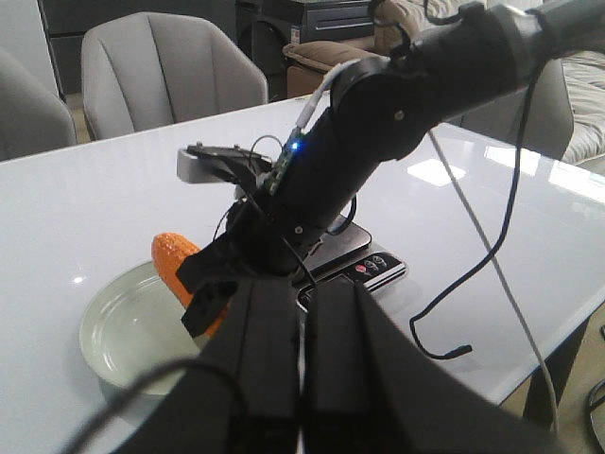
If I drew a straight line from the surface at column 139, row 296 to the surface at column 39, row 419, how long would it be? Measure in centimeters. Around 14.5 centimeters, point to point.
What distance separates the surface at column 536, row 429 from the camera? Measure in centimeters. Depth: 6.1 centimeters.
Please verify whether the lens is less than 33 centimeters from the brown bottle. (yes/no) I can't spot any brown bottle.
